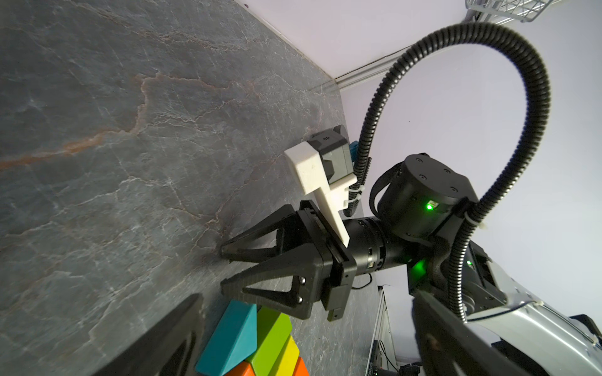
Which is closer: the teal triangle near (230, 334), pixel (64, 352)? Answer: Pixel (64, 352)
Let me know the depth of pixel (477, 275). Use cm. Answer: 18.8 centimetres
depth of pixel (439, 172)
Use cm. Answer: 17.5 centimetres
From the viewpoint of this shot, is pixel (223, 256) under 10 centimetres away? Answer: Nope
